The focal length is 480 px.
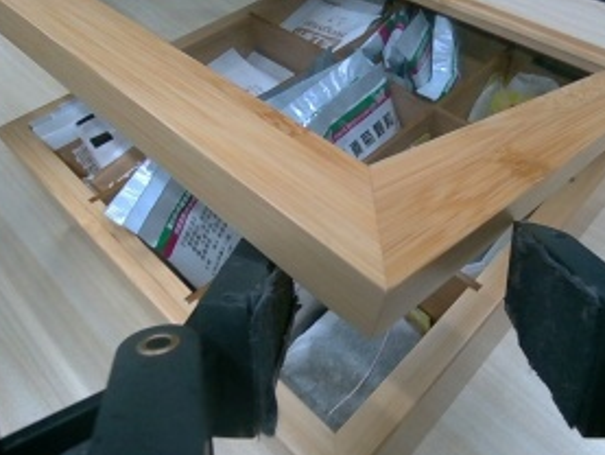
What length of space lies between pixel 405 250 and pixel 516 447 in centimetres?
16.6

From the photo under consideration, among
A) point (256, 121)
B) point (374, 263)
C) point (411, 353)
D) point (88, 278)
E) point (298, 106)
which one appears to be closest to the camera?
point (374, 263)

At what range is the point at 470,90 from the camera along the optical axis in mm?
235

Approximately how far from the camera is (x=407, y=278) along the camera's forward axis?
68 millimetres

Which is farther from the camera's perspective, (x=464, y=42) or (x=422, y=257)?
(x=464, y=42)

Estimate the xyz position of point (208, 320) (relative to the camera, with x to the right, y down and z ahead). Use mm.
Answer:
(-13, 13, 69)

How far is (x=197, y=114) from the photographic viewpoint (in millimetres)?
96

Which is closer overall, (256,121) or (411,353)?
(256,121)

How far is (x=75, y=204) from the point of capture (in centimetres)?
20.4

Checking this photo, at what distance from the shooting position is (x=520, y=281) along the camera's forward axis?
0.083m

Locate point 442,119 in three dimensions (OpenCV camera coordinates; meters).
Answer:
(0.066, -0.051, 0.217)

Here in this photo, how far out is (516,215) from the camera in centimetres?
9.7

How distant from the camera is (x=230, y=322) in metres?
0.068

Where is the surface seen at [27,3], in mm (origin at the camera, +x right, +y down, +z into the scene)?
(-73, -60, 136)

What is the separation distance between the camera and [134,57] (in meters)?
0.114

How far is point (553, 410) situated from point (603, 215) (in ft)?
0.413

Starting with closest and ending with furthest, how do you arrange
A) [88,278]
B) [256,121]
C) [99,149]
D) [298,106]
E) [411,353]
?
[256,121], [411,353], [298,106], [99,149], [88,278]

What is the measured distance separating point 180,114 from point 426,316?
0.122 m

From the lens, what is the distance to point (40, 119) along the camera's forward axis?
24.2 centimetres

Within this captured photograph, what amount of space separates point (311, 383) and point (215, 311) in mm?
112

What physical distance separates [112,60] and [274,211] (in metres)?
0.062

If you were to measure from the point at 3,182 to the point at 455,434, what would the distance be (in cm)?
31.4

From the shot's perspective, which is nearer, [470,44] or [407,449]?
[407,449]
